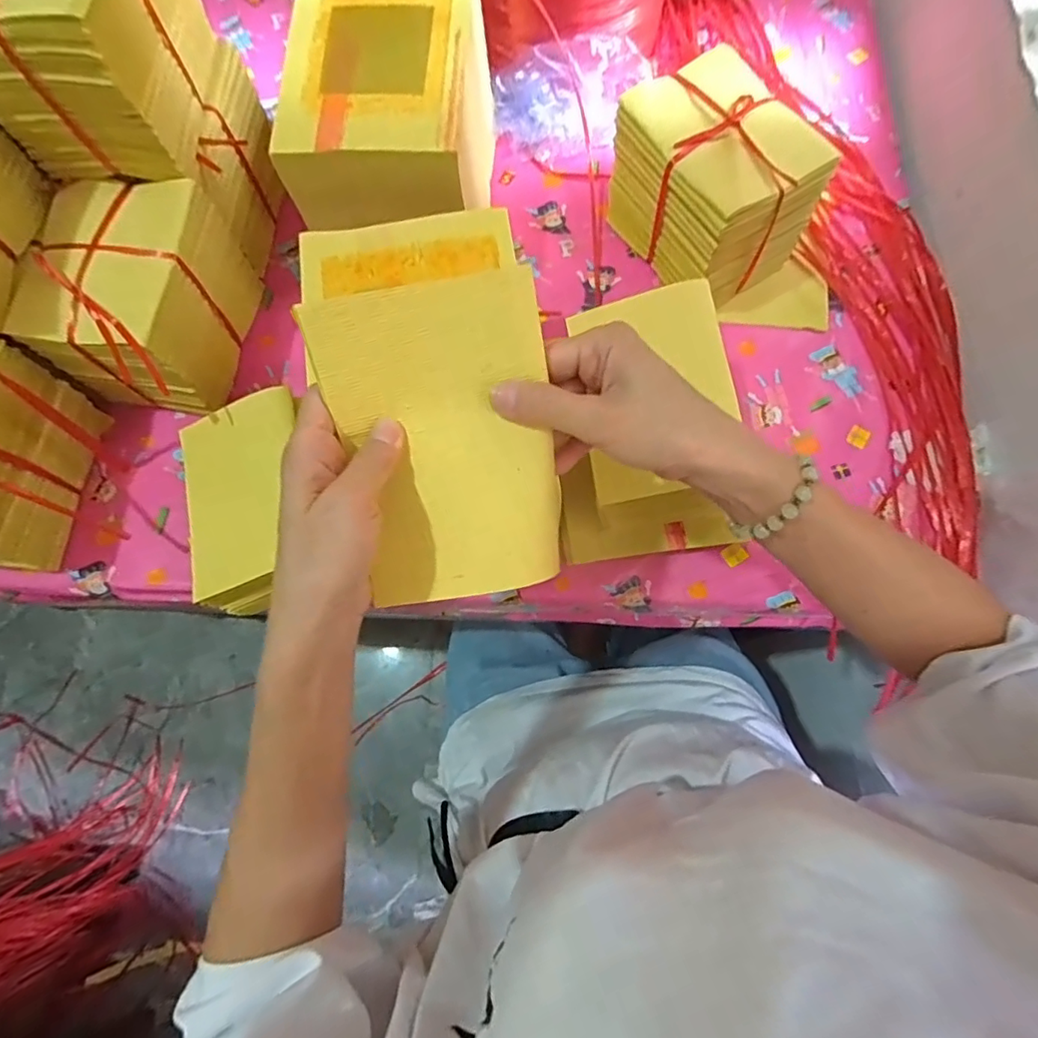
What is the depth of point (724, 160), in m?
0.46
